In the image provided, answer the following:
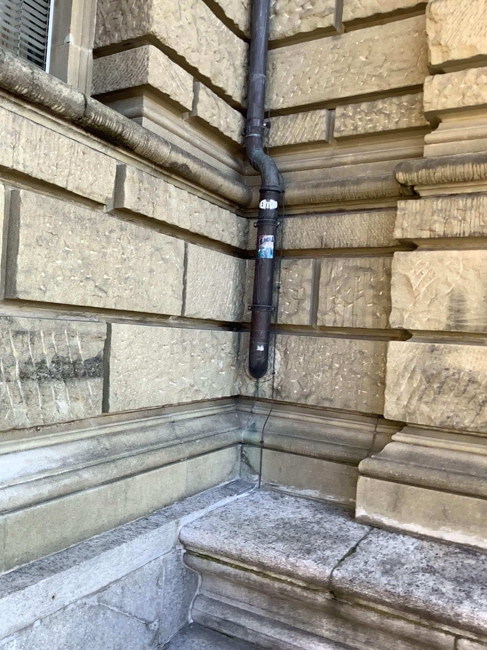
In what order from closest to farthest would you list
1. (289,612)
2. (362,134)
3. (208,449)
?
(289,612)
(208,449)
(362,134)

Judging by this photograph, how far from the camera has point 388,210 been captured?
3.27 m

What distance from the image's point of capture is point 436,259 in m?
2.94

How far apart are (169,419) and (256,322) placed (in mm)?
902

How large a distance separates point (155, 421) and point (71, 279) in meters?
1.01

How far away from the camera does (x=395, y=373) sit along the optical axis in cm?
301

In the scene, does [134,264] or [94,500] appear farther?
[134,264]

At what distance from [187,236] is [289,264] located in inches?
30.7

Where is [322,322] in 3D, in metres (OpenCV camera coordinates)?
(0.51, 0.03, 3.45)

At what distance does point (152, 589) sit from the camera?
2.58m

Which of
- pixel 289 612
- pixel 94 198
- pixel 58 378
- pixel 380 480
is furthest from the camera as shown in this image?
pixel 380 480

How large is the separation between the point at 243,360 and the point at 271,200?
1.11 meters

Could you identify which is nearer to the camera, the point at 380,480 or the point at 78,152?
the point at 78,152

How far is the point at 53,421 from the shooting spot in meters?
2.32

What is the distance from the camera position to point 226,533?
2.72 metres

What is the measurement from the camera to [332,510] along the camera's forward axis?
3.06 meters

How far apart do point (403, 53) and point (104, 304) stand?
8.07ft

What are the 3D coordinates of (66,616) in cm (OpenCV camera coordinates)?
(-70, 118, 212)

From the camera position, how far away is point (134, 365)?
9.20ft

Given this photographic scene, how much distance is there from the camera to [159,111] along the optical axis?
3.10m

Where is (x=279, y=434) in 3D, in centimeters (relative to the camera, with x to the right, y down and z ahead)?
(24, 76, 349)

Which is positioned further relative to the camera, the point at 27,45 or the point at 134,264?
the point at 27,45

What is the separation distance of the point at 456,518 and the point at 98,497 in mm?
1759
